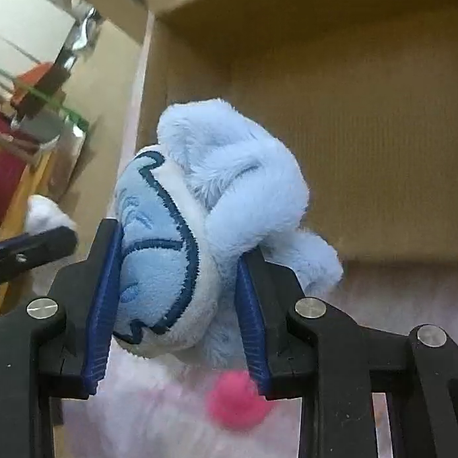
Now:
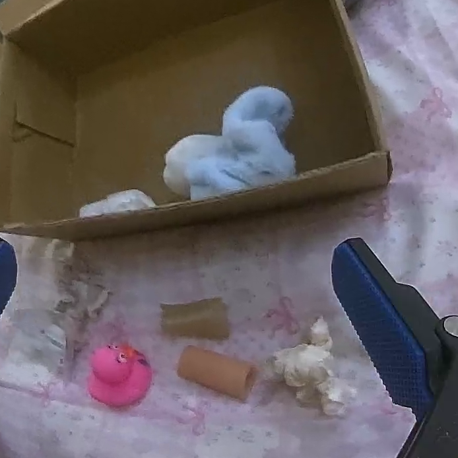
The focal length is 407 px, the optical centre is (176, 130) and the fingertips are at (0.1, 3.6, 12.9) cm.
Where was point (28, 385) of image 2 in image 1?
[143, 385]
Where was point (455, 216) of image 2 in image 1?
out of view
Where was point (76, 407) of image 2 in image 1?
[190, 418]
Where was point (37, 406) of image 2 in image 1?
[149, 407]
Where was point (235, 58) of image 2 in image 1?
[410, 66]
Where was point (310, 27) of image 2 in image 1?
out of view
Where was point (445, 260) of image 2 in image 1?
out of view
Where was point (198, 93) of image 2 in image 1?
[368, 100]
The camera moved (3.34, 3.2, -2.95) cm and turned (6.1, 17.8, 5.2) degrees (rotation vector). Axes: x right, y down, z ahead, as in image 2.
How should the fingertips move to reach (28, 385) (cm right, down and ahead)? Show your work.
In image 1: (143, 385)
Lens distortion: too large to triangulate
Depth ≈ 27.6 cm
Right of the camera ≈ -12.5 cm
Down from the camera ≈ 21.5 cm
Offset = (right, down, depth) - fingertips = (-12.5, 21.5, 27.6) - (0.1, 3.6, 12.9) = (-12.6, 17.9, 14.7) cm
Between the fingers? no
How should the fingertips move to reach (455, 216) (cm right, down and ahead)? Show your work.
In image 1: out of view, so can't triangulate
Depth ≈ 18.4 cm
Right of the camera ≈ 15.5 cm
Down from the camera ≈ 4.8 cm
Offset = (right, down, depth) - fingertips = (15.5, 4.8, 18.4) - (0.1, 3.6, 12.9) = (15.4, 1.2, 5.5) cm
Between the fingers? no
